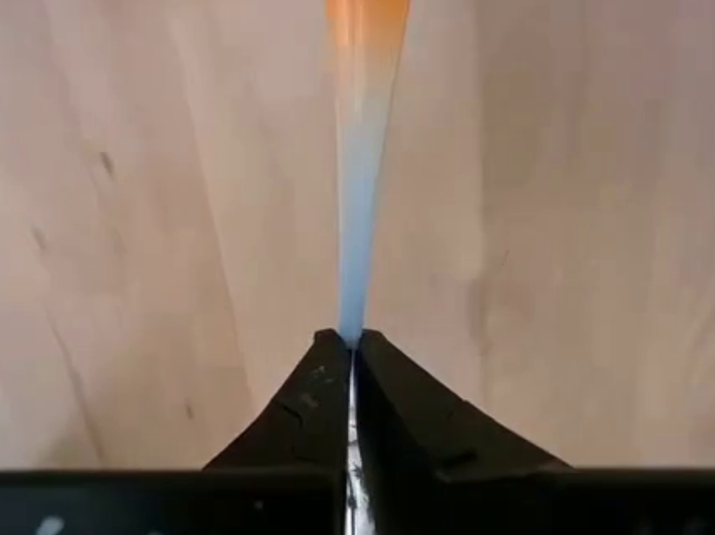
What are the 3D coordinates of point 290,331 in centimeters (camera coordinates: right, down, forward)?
(-2.4, 2.3, 19.1)

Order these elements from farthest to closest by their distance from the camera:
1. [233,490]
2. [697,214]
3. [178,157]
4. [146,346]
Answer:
[146,346], [178,157], [697,214], [233,490]

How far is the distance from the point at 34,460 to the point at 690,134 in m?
0.30

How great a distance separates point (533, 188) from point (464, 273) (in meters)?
0.03

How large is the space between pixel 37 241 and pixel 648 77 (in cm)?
20.7

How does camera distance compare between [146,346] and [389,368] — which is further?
[146,346]

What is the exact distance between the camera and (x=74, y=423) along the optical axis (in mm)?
235

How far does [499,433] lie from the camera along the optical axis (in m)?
0.07

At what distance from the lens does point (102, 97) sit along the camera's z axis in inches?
6.69

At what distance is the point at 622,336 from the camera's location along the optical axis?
170 millimetres

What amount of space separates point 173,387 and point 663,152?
0.18m

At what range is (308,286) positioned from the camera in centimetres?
18.3

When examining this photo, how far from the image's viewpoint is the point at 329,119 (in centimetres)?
15.9

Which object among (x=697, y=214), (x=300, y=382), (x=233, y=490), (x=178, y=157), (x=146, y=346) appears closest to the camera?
(x=233, y=490)

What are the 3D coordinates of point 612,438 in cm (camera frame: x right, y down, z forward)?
(8.2, 5.6, 18.4)

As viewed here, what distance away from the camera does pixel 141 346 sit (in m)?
0.21

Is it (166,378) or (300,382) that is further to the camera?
(166,378)

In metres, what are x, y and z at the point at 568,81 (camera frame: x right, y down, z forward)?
(0.053, -0.048, 0.145)

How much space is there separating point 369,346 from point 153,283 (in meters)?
0.12

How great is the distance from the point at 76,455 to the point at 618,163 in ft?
0.83

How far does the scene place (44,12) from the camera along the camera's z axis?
0.16 metres

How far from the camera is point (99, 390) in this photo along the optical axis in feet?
0.73

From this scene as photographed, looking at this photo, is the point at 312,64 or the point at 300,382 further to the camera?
the point at 312,64
